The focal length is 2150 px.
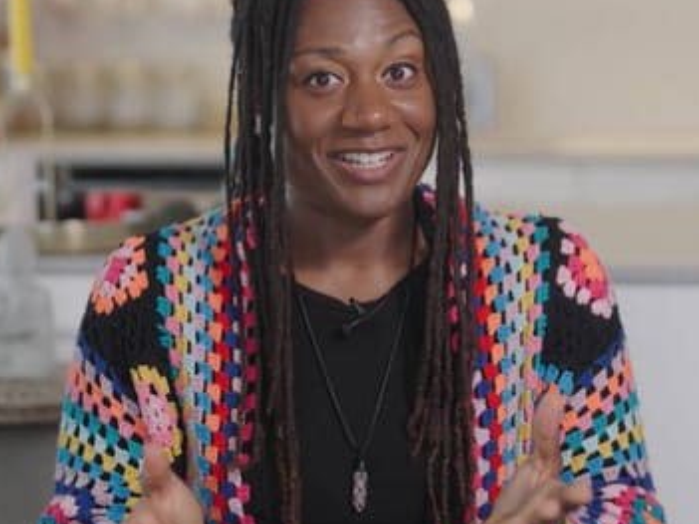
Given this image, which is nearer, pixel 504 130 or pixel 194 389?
pixel 194 389

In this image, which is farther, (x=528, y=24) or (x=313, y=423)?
(x=528, y=24)

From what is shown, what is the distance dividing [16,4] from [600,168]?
2140 millimetres

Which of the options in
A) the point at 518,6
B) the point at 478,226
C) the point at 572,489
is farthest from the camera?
the point at 518,6

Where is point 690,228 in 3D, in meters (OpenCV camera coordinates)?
(0.53, -0.05, 3.37)

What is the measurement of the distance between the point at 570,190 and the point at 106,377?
10.7 ft

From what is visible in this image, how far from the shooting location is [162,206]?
3.36 metres

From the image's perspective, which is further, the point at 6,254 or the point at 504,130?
the point at 504,130

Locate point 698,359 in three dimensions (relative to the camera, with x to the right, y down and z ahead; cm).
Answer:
(45, 13, 279)

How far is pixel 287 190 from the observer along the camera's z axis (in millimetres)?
1848

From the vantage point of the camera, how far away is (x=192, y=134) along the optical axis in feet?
19.1

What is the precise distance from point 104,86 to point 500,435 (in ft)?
13.7

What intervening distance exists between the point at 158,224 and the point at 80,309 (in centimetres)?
25

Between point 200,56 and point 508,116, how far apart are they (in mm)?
880

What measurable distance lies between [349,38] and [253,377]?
301 millimetres

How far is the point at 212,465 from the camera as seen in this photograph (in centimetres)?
185

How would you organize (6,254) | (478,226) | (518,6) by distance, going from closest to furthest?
(478,226) → (6,254) → (518,6)

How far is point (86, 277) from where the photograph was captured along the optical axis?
10.1ft

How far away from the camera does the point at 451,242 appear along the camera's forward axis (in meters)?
1.83

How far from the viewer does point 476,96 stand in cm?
558

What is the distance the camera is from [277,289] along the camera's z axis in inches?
71.0

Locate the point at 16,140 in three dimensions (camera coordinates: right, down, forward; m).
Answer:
(-0.88, -0.32, 5.67)

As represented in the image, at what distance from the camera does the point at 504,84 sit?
18.8ft
